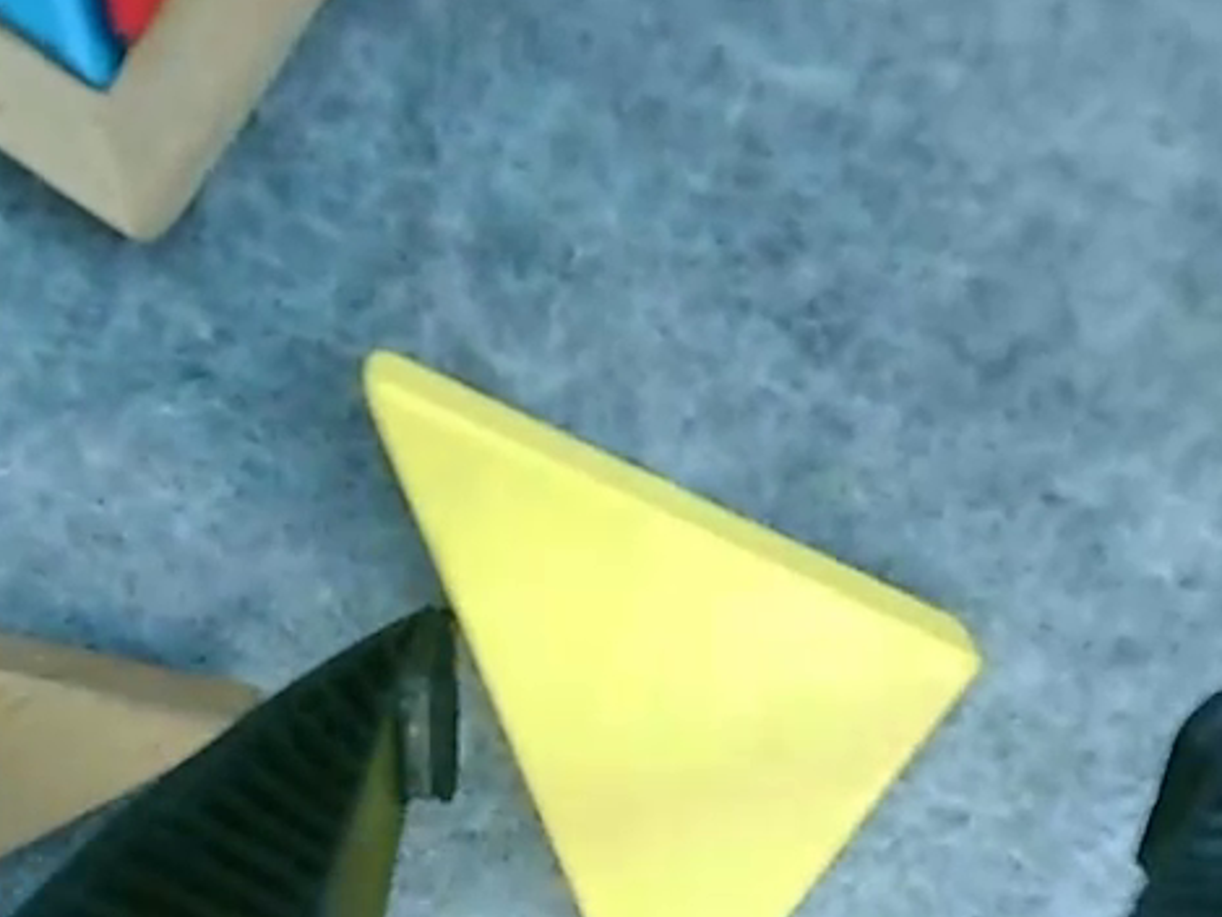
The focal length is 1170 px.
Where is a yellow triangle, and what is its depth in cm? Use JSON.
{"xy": [715, 696], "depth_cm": 11.6}
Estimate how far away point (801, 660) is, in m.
0.114
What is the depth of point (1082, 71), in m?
0.101
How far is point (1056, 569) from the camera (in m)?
0.121
